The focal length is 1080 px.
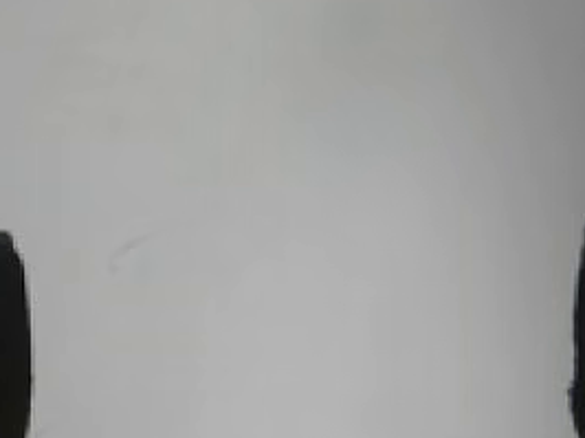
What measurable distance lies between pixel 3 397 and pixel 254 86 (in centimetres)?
31.2

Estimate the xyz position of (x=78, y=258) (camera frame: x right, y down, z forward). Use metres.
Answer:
(-0.083, 0.015, 0.426)

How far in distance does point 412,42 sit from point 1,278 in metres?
0.32

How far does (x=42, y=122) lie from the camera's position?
16.80 inches

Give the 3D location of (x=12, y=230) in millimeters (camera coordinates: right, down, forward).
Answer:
(-109, 4, 429)

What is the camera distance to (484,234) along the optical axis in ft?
1.34

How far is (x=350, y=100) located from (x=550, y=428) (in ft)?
0.46

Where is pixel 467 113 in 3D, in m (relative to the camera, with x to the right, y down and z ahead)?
(0.067, -0.040, 0.410)

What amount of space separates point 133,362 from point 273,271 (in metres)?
0.06

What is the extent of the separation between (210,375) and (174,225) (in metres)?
0.06

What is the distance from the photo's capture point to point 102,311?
425mm

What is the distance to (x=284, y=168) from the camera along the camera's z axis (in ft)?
1.37

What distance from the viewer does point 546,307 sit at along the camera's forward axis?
0.41m

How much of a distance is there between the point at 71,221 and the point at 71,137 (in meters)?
0.03

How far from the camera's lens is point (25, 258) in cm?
42.8

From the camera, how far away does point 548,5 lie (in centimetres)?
40.6

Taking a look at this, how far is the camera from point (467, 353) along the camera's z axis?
1.349ft

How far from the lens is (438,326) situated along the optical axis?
412 millimetres
